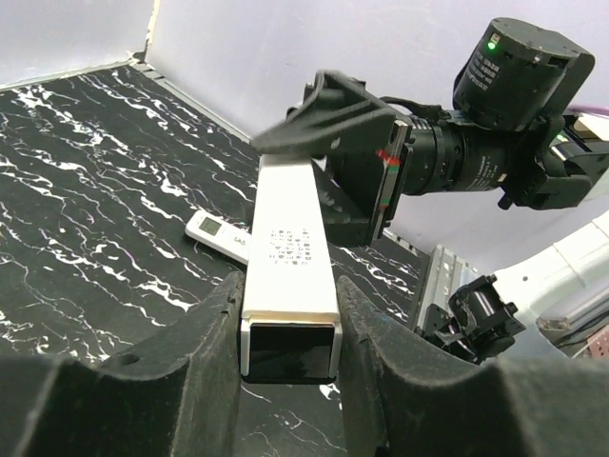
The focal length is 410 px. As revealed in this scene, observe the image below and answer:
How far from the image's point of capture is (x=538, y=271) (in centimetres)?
50.7

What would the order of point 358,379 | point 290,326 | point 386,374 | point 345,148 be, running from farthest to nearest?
point 345,148 > point 290,326 > point 358,379 > point 386,374

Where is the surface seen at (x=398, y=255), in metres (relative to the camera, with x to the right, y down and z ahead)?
(0.175, 0.051, 0.771)

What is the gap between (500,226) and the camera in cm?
78.2

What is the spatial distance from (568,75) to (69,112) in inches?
26.02

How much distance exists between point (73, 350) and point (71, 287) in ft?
0.253

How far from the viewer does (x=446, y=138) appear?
0.923ft

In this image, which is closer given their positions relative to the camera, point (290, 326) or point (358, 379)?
point (358, 379)

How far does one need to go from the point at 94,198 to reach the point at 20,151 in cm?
11.8

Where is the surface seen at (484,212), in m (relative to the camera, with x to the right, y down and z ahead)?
(0.341, -0.030, 0.782)

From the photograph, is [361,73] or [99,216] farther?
[361,73]

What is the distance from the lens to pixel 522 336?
76.9 centimetres

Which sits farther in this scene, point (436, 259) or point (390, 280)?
point (436, 259)

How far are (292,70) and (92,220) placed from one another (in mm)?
469

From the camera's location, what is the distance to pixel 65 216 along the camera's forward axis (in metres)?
0.496

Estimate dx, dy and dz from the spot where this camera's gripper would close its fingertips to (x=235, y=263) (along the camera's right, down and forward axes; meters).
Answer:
(-0.090, 0.029, 0.420)

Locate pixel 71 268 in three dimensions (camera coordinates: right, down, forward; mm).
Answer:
(-260, 44, 452)

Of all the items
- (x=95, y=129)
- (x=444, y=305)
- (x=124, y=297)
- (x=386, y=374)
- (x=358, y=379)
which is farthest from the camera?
(x=444, y=305)

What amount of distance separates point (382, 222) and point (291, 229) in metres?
0.124

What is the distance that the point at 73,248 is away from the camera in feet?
1.540

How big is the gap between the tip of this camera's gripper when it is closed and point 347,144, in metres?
0.104

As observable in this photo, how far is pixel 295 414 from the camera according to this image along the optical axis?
44.9 cm

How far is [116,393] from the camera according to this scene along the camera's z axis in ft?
0.144

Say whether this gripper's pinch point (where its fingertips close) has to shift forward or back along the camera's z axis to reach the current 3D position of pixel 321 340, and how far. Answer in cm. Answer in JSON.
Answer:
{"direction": "back", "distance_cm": 3.5}

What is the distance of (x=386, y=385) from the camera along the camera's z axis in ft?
0.212

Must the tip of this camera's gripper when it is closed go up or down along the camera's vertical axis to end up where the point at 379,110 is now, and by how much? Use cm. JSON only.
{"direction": "up", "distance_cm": 8.3}
